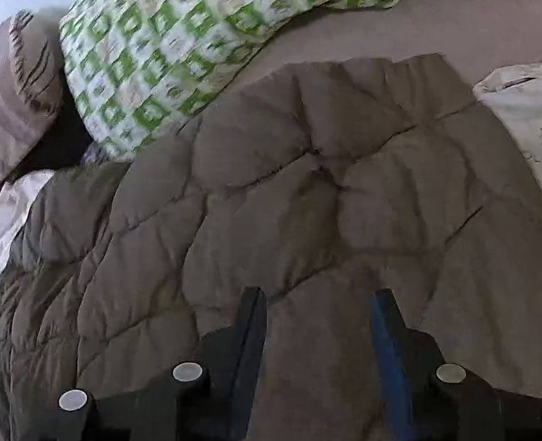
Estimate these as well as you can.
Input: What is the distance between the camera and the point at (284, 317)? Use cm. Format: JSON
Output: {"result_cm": 19.3}
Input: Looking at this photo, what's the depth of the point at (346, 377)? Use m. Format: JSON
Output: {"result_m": 0.163}
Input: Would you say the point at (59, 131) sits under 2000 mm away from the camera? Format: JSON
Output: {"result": true}
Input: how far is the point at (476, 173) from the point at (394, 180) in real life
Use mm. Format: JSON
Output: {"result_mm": 52}
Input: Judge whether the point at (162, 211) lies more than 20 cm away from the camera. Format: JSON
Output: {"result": true}
